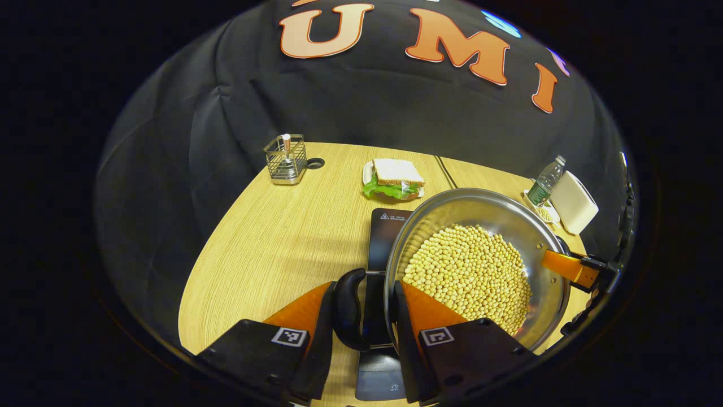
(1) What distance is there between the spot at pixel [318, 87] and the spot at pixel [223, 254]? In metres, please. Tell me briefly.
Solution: Just about 0.574 metres.
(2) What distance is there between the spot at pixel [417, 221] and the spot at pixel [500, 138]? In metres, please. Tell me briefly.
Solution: Just about 0.630 metres.
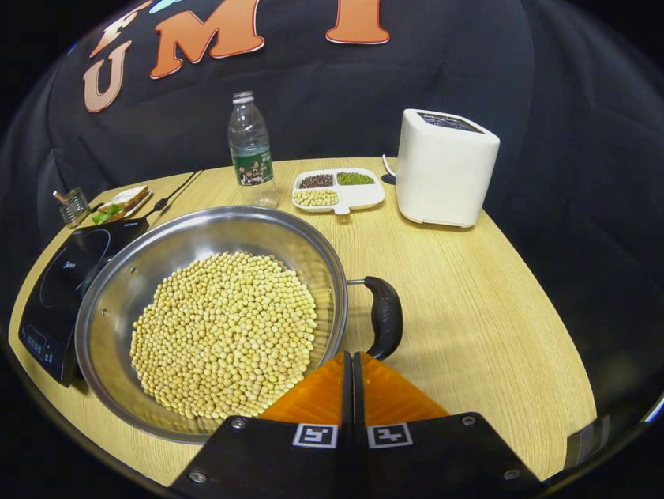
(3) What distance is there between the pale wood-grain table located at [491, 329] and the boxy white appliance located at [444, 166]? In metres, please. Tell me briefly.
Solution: Just about 0.214 metres.
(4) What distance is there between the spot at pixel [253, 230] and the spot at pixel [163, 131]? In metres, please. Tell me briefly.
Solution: Just about 0.616 metres.
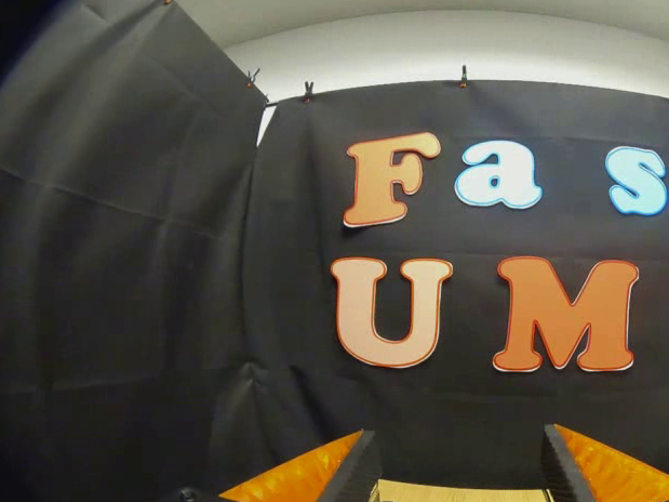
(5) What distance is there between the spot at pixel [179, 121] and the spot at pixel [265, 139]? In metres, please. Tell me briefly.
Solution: Just about 0.366 metres.
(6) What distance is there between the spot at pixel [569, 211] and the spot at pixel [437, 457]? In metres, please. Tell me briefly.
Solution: Just about 0.776 metres.
